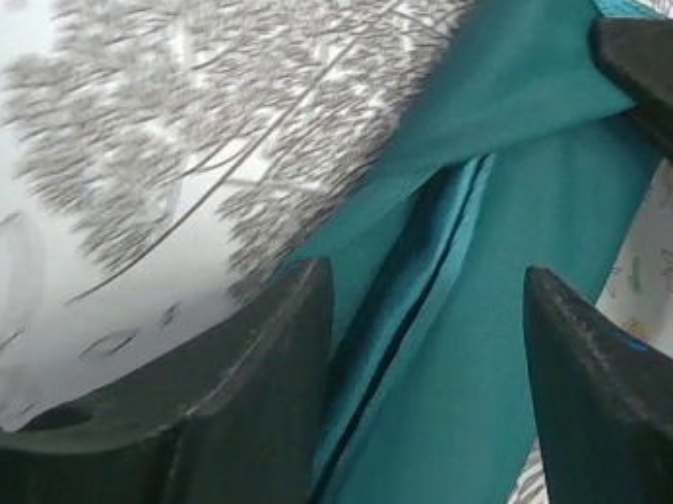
Need depth of the spot at <309, 373> from the camera. I need it in centimeters. Answer in JSON. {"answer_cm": 13.6}
Say which is more distant from the camera: the spot at <22, 70> or the spot at <497, 390>. Answer in JSON. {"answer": "spot at <497, 390>"}
Estimate the camera's range to the spot at <336, 270>. I need it in centimeters. Answer in JSON. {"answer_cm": 15.7}
For the log: distance between the spot at <553, 452> and the spot at <309, 373>, in centimeters? Answer in JSON. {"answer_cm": 4.4}
